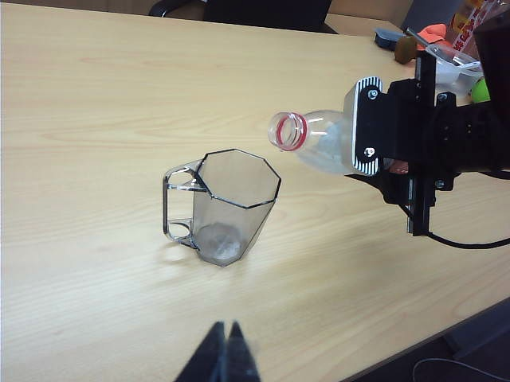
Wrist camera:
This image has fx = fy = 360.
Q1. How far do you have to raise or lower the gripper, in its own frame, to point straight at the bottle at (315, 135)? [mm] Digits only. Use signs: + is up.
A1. -28

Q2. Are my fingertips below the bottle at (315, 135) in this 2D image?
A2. yes

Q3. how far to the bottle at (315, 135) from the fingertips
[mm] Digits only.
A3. 237

